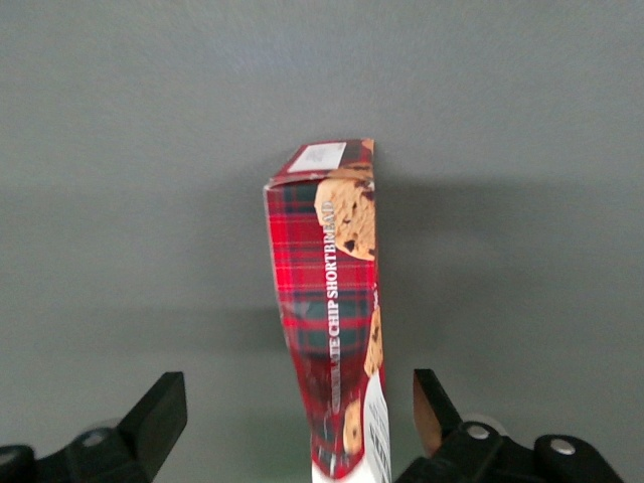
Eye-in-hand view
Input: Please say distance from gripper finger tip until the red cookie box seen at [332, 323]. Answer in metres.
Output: 0.030 m
